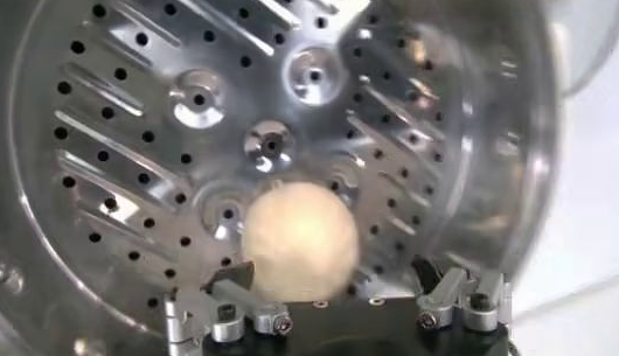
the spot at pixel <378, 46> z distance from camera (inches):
9.6
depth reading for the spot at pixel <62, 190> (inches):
8.5
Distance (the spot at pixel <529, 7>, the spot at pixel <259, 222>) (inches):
7.0
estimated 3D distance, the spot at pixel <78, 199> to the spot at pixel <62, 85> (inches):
2.5
